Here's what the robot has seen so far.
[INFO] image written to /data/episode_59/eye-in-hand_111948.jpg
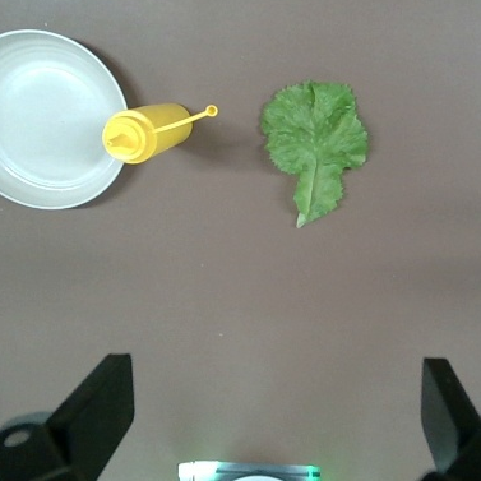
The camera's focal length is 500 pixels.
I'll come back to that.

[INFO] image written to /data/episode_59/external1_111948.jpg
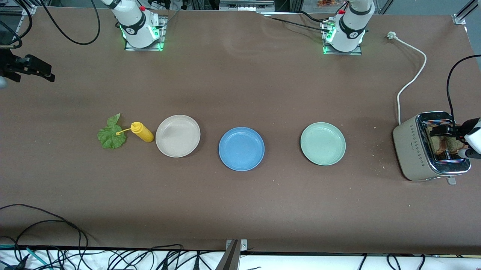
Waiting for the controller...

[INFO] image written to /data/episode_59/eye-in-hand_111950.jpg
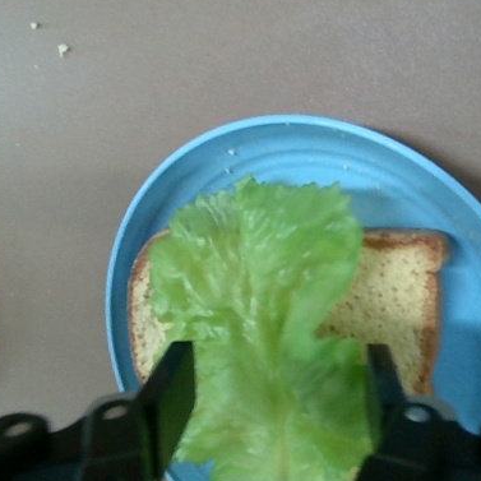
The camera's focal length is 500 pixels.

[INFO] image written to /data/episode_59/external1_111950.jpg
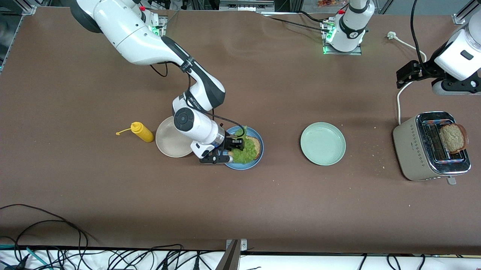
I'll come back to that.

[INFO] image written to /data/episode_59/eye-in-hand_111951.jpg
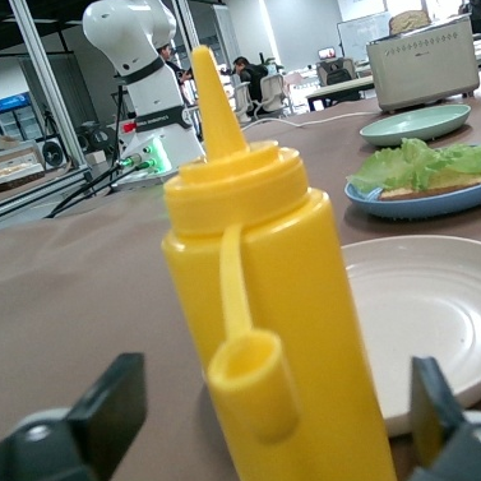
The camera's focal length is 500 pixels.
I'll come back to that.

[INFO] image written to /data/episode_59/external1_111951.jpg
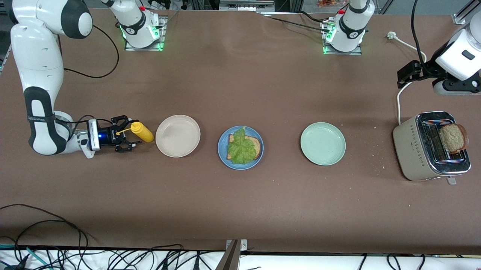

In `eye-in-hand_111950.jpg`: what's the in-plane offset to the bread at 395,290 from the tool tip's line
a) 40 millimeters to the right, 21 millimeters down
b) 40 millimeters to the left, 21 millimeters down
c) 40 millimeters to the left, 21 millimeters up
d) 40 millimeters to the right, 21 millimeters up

d

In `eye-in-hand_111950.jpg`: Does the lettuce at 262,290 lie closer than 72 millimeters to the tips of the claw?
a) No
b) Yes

b

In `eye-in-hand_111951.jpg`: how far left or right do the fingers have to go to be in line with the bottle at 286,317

4 millimeters to the right.

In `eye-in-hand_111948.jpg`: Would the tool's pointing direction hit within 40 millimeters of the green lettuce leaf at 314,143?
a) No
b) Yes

a

